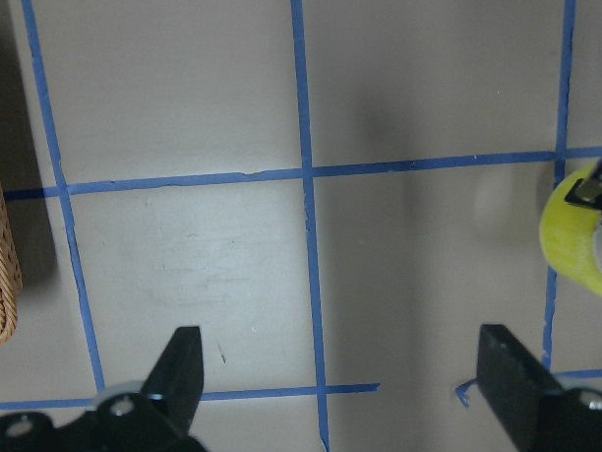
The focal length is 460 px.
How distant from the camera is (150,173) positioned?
44.2cm

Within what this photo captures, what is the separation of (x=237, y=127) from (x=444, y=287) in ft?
0.85

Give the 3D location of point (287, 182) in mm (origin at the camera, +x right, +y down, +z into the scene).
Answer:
(-13, -42, 442)

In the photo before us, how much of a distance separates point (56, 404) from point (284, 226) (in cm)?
32.5

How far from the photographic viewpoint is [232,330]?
48.2 cm

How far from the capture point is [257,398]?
1.646 ft

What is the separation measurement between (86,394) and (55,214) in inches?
7.95

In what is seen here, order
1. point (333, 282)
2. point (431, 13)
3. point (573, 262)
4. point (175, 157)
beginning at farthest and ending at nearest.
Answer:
point (333, 282) → point (175, 157) → point (431, 13) → point (573, 262)

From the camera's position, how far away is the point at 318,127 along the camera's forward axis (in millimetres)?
428

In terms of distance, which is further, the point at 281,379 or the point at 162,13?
the point at 281,379

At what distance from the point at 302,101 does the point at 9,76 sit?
0.27 m

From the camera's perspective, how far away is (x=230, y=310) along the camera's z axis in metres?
0.48

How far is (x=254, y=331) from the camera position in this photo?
48.2 centimetres

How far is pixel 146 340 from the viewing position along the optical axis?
48.7 centimetres

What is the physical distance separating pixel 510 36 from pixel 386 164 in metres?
0.15

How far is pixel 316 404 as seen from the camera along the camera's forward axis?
0.50 meters

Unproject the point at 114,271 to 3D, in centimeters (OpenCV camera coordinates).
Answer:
(-18.8, 4.6, 46.7)

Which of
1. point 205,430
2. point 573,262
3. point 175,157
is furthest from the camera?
point 205,430

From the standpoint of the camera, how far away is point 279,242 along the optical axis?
45.7 cm

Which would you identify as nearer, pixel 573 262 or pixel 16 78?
pixel 573 262

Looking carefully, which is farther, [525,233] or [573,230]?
[525,233]

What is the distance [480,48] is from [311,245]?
9.35 inches

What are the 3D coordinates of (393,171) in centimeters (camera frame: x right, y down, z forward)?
(8.8, -5.2, 43.7)
